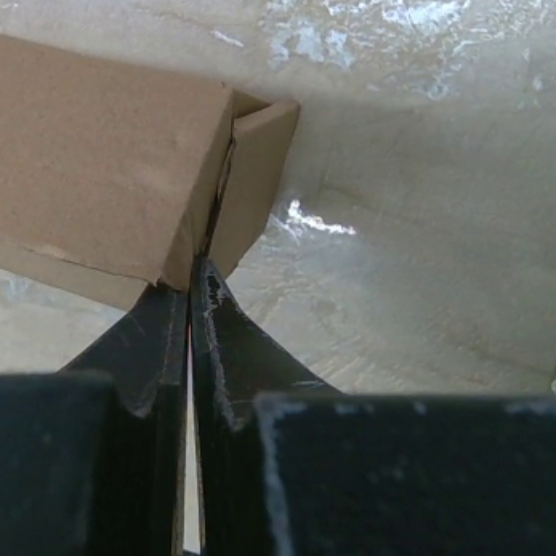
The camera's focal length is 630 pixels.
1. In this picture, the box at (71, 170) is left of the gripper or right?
Left
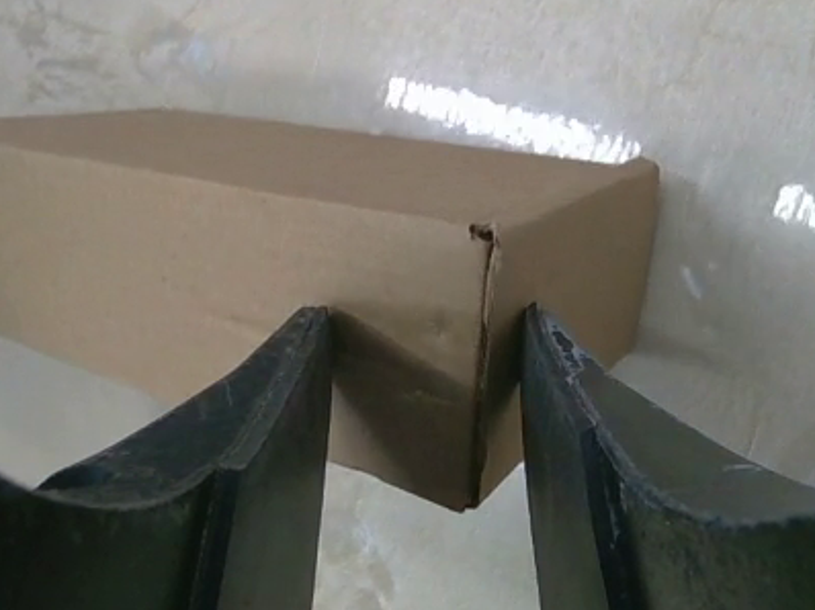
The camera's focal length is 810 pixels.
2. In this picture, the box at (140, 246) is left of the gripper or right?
Left
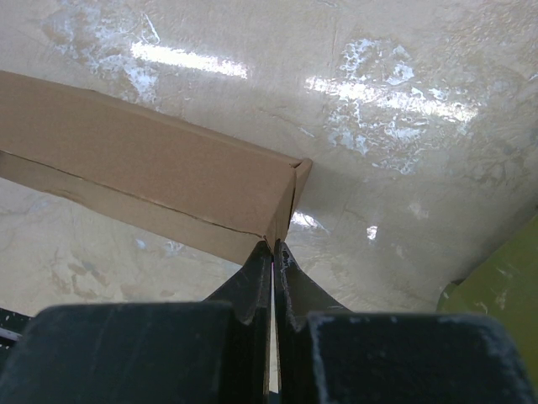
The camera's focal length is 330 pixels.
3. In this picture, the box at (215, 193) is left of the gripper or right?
Left
